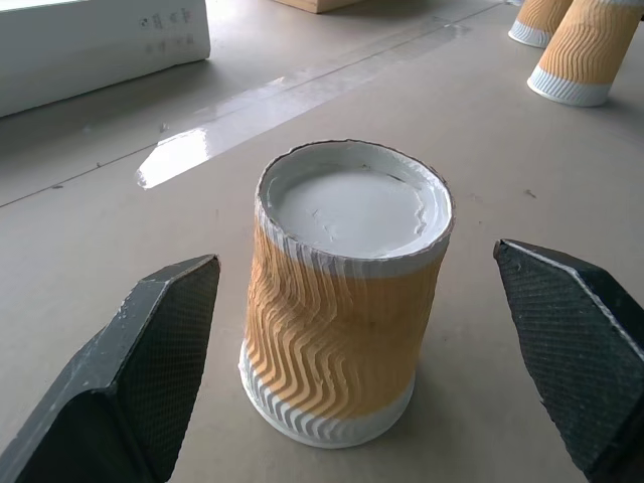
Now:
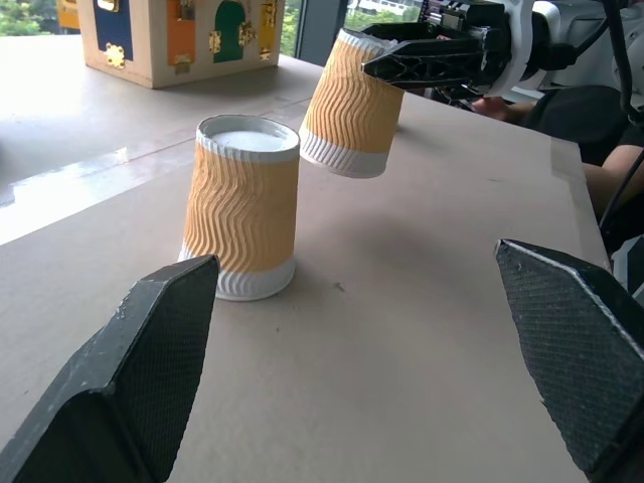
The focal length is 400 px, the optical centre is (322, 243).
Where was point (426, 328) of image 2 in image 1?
[623, 235]
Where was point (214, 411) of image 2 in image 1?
[439, 277]
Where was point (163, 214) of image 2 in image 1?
[357, 124]
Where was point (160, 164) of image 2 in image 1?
[342, 82]
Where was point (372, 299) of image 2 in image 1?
[564, 206]
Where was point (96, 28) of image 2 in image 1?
out of view
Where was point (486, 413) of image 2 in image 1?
out of view
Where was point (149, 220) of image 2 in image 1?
[346, 129]
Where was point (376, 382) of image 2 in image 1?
hidden
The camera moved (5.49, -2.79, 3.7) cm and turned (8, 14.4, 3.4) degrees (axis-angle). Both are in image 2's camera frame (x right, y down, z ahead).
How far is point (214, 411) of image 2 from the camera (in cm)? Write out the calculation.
Same point in image 1: (439, 277)
Lens distortion: small
With the camera's turn undone = (439, 277) rotated by (-8, -14.4, -3.4) degrees = (340, 328)
Disparity in x = 340 - 214 = 126 px
Pixels from centre = 340 - 322 = 18 px
Depth = (focal length × move right - pixels from centre × move ahead) / disparity = (400 × 5.49 - 18 × 3.7) / 126 = (2196 - 66.6) / 126 = 2129.4 / 126 = 16.9 cm
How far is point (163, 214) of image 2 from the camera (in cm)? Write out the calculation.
Same point in image 1: (357, 124)
Lens distortion: small
With the camera's turn undone = (357, 124) rotated by (-8, -14.4, -3.4) degrees = (251, 183)
Disparity in x = 251 - 163 = 88 px
Pixels from centre = 251 - 322 = -71 px
Depth = (focal length × move right - pixels from centre × move ahead) / disparity = (400 × 5.49 - (-71) × 3.7) / 88 = (2196 - (-262.7)) / 88 = 2458.7 / 88 = 27.9 cm
